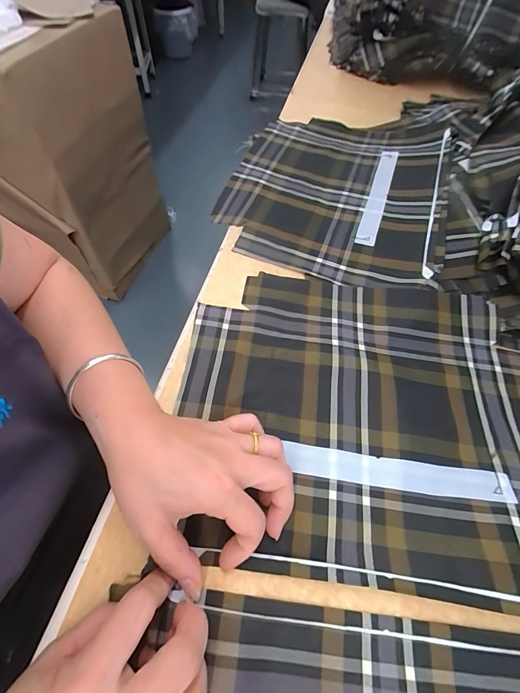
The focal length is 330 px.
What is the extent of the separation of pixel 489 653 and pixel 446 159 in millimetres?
527

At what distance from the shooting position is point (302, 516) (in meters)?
0.249

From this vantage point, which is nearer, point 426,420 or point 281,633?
point 281,633

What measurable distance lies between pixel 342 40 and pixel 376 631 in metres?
0.917

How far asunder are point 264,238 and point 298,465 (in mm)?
263

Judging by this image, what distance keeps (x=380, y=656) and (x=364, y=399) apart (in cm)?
17.6

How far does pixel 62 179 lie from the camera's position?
83.9 centimetres

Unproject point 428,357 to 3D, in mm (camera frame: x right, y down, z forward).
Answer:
(169, 11, 328)

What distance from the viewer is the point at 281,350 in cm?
32.1

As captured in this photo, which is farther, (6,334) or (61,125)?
(61,125)

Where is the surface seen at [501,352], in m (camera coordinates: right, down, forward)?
(0.248, 0.006, 0.336)

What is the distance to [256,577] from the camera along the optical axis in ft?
0.751

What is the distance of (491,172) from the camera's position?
0.401 m

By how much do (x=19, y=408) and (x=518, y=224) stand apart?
0.474m

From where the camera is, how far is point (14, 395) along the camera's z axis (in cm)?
21.8

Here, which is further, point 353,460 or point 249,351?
point 249,351

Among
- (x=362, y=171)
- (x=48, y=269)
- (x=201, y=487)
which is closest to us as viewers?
(x=201, y=487)

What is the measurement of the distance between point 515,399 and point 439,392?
0.073 metres

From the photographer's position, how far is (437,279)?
0.359m

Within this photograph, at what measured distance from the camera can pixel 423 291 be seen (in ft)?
1.166

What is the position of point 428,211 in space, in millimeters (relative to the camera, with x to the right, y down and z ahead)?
(212, -169, 411)

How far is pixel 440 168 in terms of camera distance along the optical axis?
17.50 inches

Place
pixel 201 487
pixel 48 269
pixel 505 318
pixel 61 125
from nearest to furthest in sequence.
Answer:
1. pixel 201 487
2. pixel 48 269
3. pixel 505 318
4. pixel 61 125
